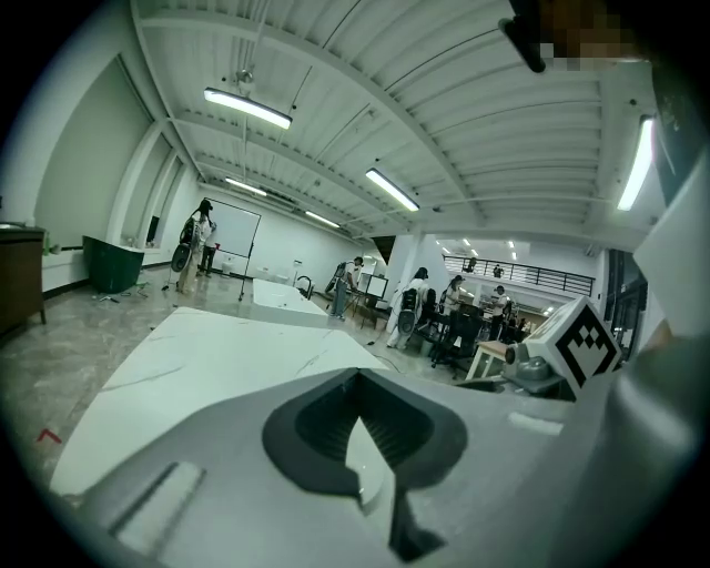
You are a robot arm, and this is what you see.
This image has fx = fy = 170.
how far away is the surface at (271, 229) from the camera in this shot
No need to be exact.
4.4m
How far from the camera would you say the surface at (404, 227) is? No need to be exact.
4.1m
Find the distance between the surface at (290, 213) and the camera. No need to be exact.
4.5m
How far is the surface at (216, 202) from me, looking through this camera? No need to be exact.
2.4m
Camera distance of the surface at (398, 176)? No need to be exact.
2.5m
Less than 9m between the lens and the surface at (368, 321)? Reply YES or NO.
YES
Please report the distance between the lens and the surface at (293, 219). No need to be exact.
4.6m
From the surface at (271, 229), how far is the surface at (404, 227)? No need to be exact.
3.7m
